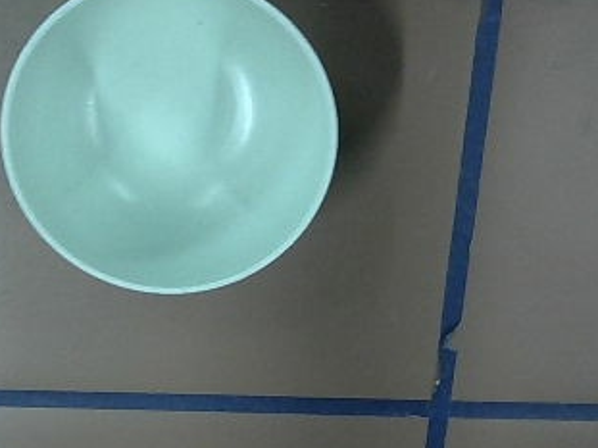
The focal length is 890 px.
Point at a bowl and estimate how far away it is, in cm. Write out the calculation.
Pixel: (170, 116)
Edge pixels: (0, 132), (337, 132)
Size in the image = 337 - 0 = 337 px
Physical size ≈ 13.1 cm
Depth = focal length * physical size / size in the image = 890 * 13.1 / 337 = 34.6 cm
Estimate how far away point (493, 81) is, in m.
0.37
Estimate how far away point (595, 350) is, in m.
0.41
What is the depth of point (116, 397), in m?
0.42
